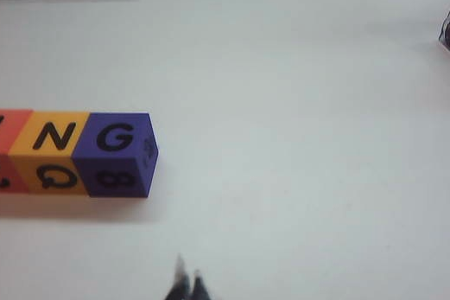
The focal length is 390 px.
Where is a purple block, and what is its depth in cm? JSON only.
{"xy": [115, 154], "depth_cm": 30.0}
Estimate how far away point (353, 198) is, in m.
0.322
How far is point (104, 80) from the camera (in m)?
0.449
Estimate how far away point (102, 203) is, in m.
0.330
